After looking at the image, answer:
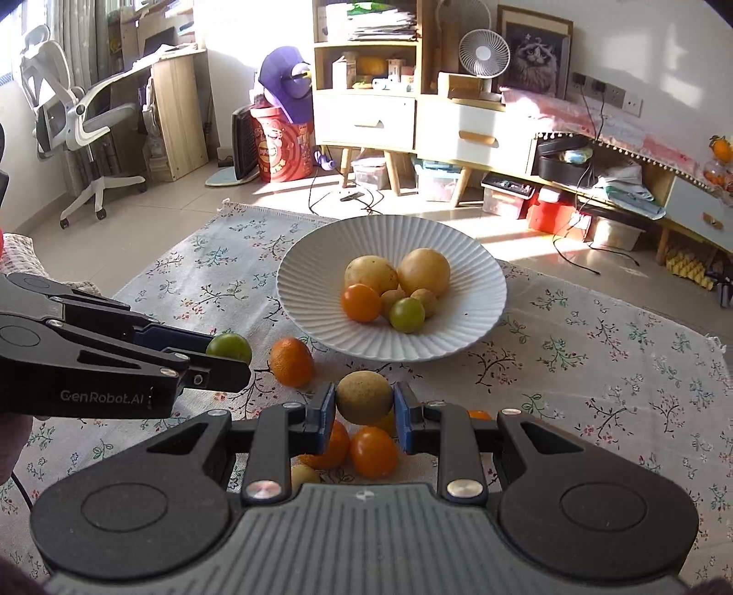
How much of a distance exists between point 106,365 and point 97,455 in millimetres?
196

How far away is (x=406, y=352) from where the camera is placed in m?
0.24

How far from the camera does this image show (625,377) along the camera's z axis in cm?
25.2

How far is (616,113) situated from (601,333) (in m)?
1.14

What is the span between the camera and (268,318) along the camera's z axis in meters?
0.31

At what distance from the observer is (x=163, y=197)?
4.574 ft

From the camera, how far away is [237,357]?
17.7 cm

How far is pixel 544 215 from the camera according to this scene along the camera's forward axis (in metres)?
1.03

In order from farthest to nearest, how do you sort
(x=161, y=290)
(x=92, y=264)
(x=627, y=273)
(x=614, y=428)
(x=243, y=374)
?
1. (x=92, y=264)
2. (x=627, y=273)
3. (x=161, y=290)
4. (x=614, y=428)
5. (x=243, y=374)

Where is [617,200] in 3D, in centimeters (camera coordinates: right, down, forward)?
(82.5, -36.0, 83.6)

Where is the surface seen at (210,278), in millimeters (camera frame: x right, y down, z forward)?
(-173, -37, 357)

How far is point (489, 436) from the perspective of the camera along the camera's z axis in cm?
8.5

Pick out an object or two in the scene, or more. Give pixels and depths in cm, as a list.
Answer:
- tan round fruit (365, 396): 13.1 cm
- loose oranges (292, 360): 24.3 cm

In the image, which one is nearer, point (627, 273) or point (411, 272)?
point (411, 272)

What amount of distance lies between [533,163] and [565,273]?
37.0 cm

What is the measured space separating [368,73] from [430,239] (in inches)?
40.79

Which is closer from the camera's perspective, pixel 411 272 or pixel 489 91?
pixel 411 272

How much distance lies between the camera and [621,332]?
0.29 m
